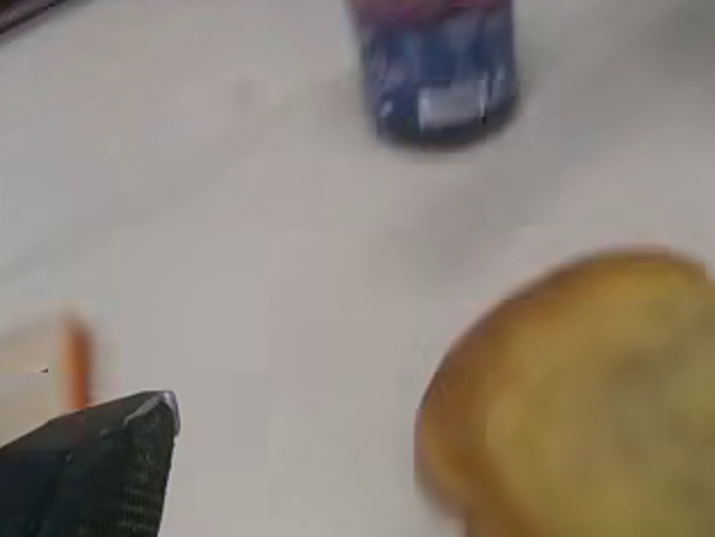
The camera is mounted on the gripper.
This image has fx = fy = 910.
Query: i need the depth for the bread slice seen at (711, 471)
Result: Close to 7.7 in.
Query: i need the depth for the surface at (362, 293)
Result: Close to 11.3 in.
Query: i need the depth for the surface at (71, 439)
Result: Close to 3.2 in.
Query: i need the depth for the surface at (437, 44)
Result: Close to 11.8 in.
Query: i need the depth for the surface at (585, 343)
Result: Close to 9.1 in.
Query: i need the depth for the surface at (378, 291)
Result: Close to 11.3 in.
